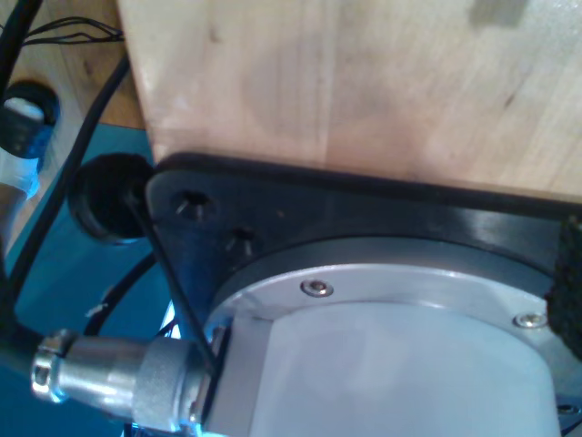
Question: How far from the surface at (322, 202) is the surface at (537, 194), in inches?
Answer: 1.8 inches

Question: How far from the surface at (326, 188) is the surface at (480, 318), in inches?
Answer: 2.1 inches

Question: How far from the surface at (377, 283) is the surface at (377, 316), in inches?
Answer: 0.3 inches

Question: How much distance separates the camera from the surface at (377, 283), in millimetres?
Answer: 137 millimetres

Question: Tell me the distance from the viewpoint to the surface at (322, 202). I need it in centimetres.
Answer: 12.7 centimetres

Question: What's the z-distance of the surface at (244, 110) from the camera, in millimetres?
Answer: 117 millimetres

